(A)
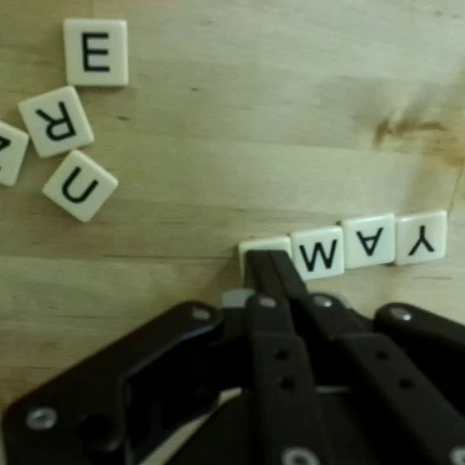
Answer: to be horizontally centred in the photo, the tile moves right.
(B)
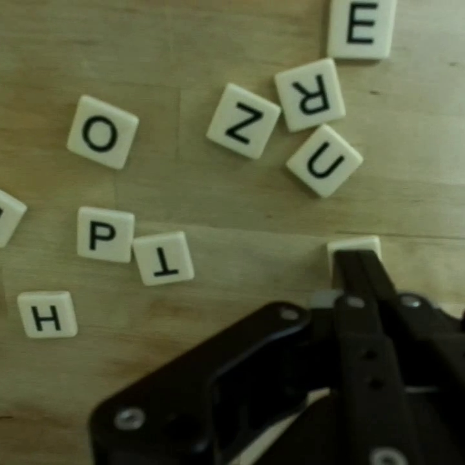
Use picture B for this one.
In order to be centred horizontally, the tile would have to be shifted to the left.
